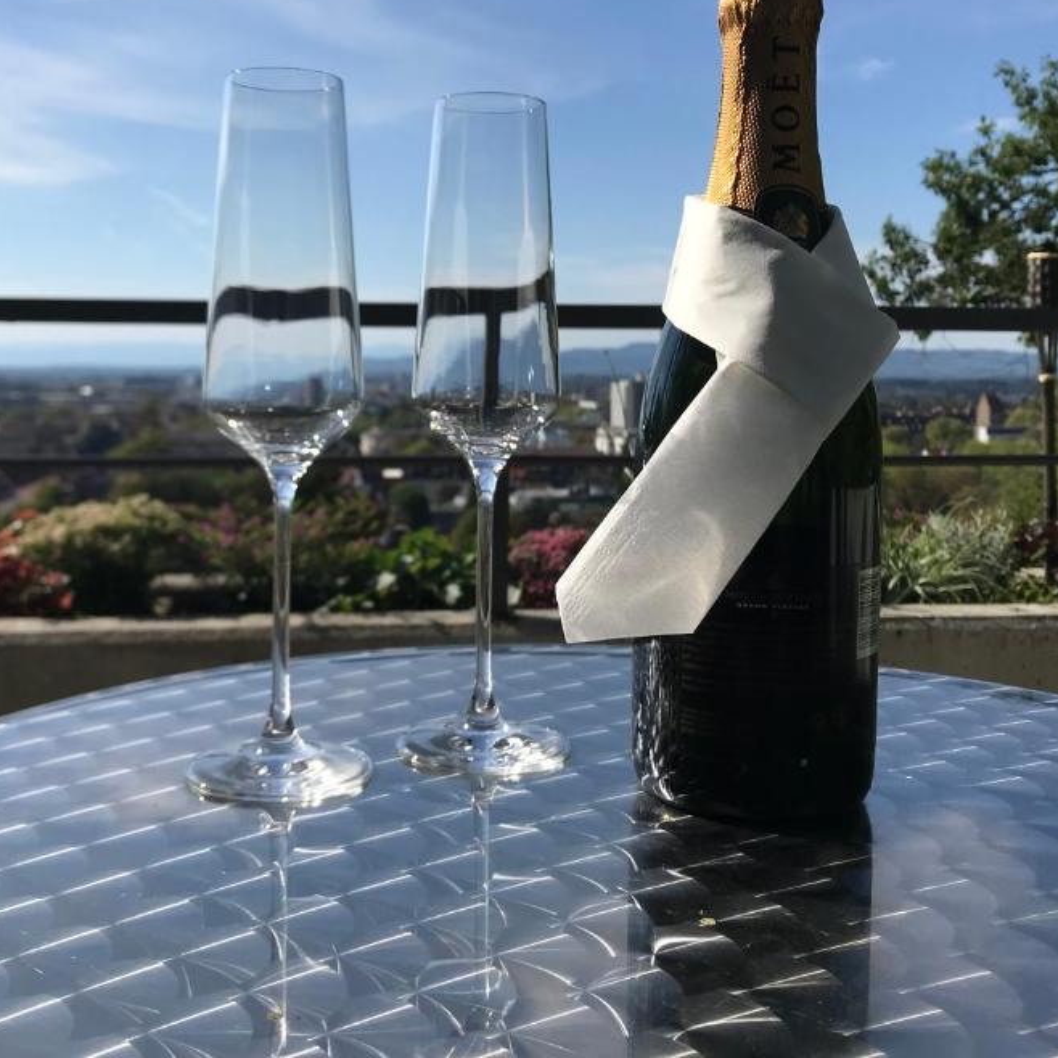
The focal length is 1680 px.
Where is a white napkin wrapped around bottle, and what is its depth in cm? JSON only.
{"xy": [730, 422], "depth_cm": 55.3}
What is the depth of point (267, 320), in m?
0.596
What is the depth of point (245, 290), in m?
0.597
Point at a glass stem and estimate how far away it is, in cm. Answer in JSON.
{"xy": [282, 608], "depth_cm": 61.7}
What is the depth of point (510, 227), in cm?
64.4
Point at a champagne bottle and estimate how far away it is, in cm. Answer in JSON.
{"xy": [825, 533], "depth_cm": 61.3}
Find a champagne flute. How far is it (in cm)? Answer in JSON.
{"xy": [282, 365], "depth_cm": 59.7}
